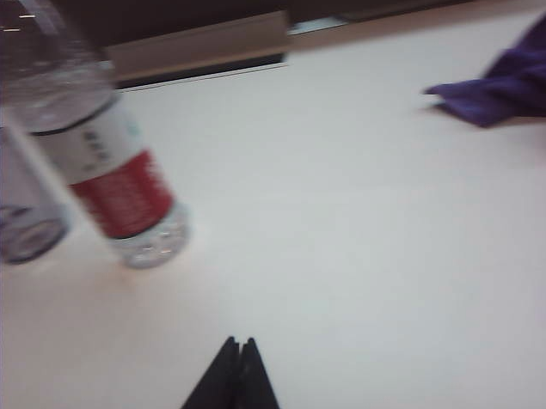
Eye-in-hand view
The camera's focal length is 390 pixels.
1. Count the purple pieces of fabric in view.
One.
2. What's the extra depth of the spot at x=241, y=329 beyond the spot at x=517, y=368? In inches, please. Digits only.
2
3. Quick one: how much further out is the spot at x=253, y=207 than the spot at x=163, y=363? In inches, please. Digits only.
4
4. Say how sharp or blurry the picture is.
Quite blurry.
5. Is the spot at x=5, y=139 nearer the camera than the spot at x=499, y=299 is? Return a boolean.
False
6. Work out how far the bottle @ x=101, y=161 is from the camera's viewpoint. In inches, please. Digits only.
10
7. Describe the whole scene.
A clear bottle with a red and white label stands on a pale surface at the left, next to another object cut off by the left edge. A dark purple cloth lies at the upper right, and a dark pointed gripper tip shows at the bottom.
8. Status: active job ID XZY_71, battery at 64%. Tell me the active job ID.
The active job ID is XZY_71.
